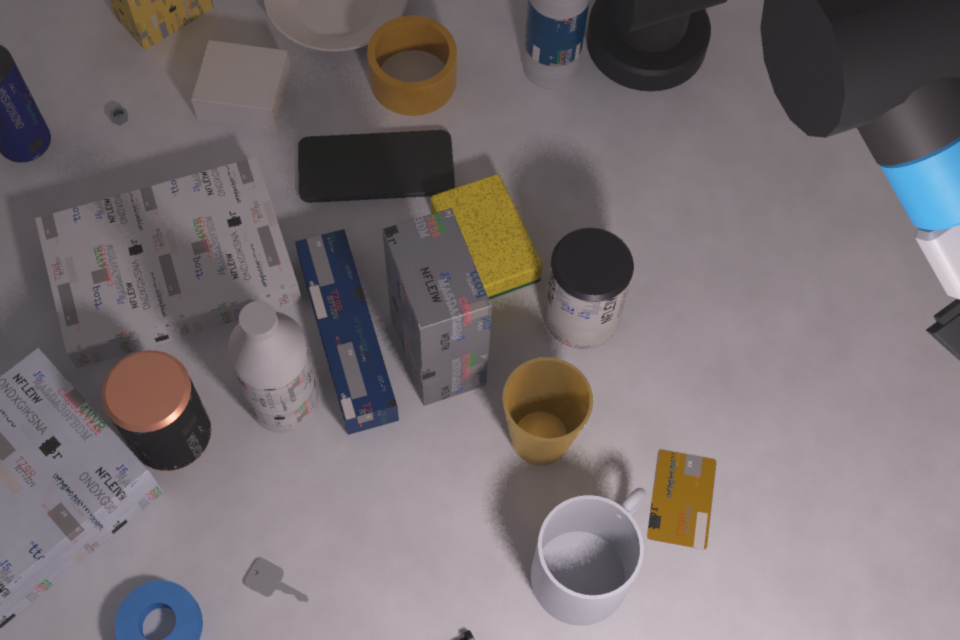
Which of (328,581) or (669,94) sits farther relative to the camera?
(669,94)

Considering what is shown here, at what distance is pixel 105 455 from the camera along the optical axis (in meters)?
1.086

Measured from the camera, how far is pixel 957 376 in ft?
3.949

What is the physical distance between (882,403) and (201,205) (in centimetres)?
67.4

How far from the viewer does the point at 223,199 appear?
122.8 cm

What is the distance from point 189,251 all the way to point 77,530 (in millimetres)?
286

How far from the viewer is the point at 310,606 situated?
43.23 inches

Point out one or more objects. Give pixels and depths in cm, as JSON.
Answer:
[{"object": "box", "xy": [347, 332], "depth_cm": 116.8}]

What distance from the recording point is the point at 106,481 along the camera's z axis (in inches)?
42.35

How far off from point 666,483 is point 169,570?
1.470 ft

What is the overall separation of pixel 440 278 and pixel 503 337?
7.23 inches

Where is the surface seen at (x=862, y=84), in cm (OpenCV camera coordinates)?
(22.0, -13.5, 73.0)

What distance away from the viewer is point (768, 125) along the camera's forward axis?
1320 millimetres

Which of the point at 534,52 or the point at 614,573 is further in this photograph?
the point at 534,52

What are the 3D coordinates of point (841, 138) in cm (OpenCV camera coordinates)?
(37.4, -18.8, 131.5)

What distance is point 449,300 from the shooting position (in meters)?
1.034

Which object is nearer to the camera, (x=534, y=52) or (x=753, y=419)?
(x=753, y=419)

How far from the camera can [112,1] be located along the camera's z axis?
4.343ft
